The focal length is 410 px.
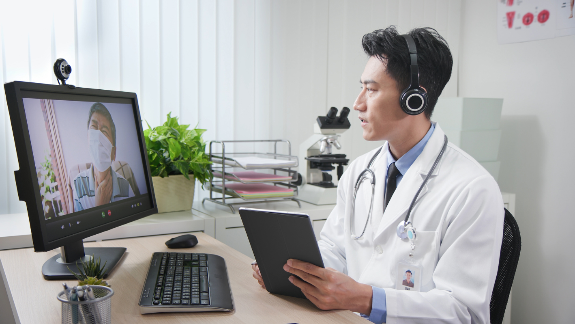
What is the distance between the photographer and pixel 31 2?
66.2 inches

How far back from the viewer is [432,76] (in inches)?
47.9

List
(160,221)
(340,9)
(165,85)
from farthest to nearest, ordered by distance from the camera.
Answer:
(340,9) > (165,85) > (160,221)

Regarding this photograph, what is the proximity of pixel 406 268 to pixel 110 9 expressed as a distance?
166 centimetres

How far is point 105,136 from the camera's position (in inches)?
45.4

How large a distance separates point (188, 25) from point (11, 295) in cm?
147

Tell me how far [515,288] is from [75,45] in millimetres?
2620

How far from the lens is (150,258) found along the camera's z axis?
47.5 inches

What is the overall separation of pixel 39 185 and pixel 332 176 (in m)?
1.61

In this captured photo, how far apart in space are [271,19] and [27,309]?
1797 mm

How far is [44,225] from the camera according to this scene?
2.98 feet

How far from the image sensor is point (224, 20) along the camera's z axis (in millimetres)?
2086

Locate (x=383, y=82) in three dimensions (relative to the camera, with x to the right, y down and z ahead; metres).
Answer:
(0.28, -0.23, 1.21)

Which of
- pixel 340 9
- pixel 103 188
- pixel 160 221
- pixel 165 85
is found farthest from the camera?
pixel 340 9

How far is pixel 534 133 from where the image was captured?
2.26m

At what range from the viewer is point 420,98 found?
3.72 ft

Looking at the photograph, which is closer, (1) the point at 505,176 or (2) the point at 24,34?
(2) the point at 24,34

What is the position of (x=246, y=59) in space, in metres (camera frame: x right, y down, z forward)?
(-0.22, -0.54, 2.16)

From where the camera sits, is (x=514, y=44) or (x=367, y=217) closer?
(x=367, y=217)

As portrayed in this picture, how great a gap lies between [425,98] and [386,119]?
126mm

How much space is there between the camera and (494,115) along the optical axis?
7.27ft

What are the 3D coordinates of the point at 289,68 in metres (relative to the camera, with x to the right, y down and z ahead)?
(0.01, -0.52, 2.28)

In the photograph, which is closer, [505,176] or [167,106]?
[167,106]
